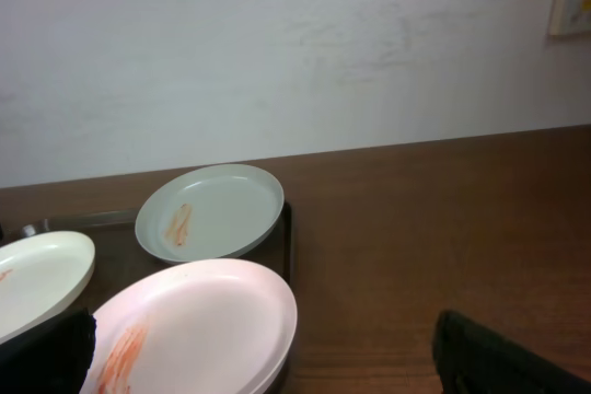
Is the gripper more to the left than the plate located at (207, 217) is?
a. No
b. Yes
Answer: a. No
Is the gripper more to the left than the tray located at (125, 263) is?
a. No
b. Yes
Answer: a. No
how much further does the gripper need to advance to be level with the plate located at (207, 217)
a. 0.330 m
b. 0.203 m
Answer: a. 0.330 m
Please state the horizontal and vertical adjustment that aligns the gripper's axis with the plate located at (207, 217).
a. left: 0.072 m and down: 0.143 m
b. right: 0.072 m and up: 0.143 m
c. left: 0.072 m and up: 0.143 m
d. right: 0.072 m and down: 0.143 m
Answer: a. left: 0.072 m and down: 0.143 m
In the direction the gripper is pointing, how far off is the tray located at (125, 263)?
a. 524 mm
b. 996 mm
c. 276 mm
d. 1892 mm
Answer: c. 276 mm
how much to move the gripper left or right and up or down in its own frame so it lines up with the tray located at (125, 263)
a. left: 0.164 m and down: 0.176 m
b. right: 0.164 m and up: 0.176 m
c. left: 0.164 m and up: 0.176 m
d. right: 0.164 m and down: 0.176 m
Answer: a. left: 0.164 m and down: 0.176 m
